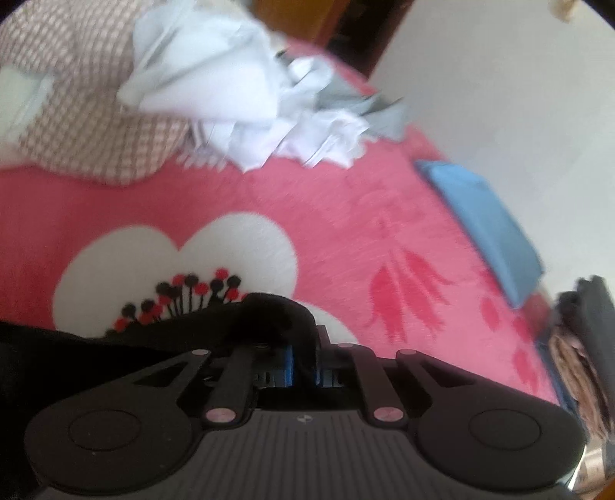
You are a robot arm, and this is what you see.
Q: For the spot at pixel <449, 236> and the spot at pixel <500, 403>, how much farther from the camera is the first (millimeters)?
A: approx. 339 mm
Q: Quick one: depth of the spot seen at <484, 219> (millimeters)?
A: approx. 442 mm
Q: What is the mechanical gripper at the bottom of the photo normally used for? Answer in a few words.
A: Grasping and holding objects
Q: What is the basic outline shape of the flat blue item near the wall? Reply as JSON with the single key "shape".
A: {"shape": "rectangle"}
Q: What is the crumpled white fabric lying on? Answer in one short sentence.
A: The crumpled white fabric is lying on the pink floral bedding.
Q: For the log: distance between the spot seen at <327, 215> and the spot at pixel <449, 236> (millimeters)?
A: approx. 215 mm
